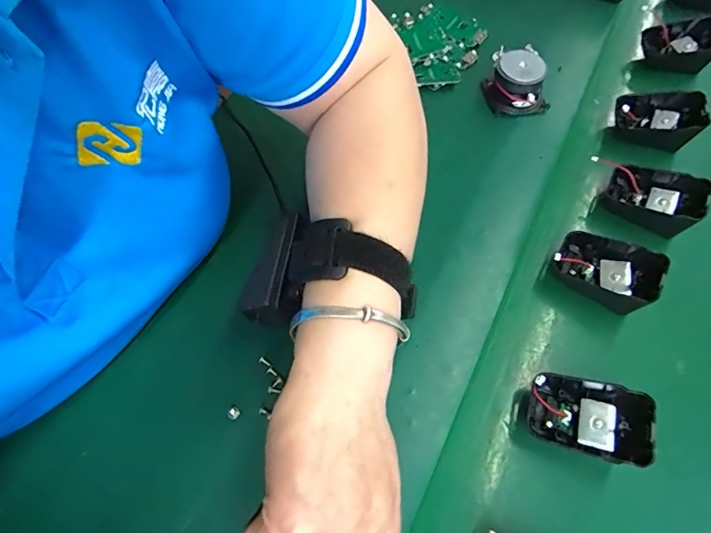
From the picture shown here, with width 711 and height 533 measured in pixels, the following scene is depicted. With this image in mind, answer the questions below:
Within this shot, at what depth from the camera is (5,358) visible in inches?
9.08

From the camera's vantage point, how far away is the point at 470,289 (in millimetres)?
323

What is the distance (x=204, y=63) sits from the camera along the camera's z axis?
0.756ft

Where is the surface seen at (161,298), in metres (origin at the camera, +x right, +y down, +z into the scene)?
(-0.129, 0.021, 0.306)

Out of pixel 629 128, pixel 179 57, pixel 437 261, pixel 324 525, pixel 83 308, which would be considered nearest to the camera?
pixel 324 525

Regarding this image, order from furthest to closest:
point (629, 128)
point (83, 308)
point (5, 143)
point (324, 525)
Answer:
point (629, 128) > point (83, 308) > point (324, 525) > point (5, 143)

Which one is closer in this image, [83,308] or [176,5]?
[176,5]

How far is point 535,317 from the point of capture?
32.0cm

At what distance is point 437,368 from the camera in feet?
0.989

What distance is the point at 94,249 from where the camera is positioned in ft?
0.808

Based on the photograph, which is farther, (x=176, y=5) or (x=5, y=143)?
(x=176, y=5)

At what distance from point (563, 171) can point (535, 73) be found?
0.087 m

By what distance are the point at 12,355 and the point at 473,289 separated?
10.83 inches

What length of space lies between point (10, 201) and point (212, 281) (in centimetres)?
17.1

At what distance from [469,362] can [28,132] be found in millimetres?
263

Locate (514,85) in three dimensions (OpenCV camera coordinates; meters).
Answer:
(0.139, -0.156, 0.382)

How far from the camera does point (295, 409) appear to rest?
218 mm

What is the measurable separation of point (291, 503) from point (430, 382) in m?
0.128

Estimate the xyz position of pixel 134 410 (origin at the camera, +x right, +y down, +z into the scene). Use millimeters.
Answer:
(-145, 96, 304)

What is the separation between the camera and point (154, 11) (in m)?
0.195

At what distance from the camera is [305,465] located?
204 millimetres

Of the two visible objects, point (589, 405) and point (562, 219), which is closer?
point (589, 405)

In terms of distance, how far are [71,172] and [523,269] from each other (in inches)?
11.47
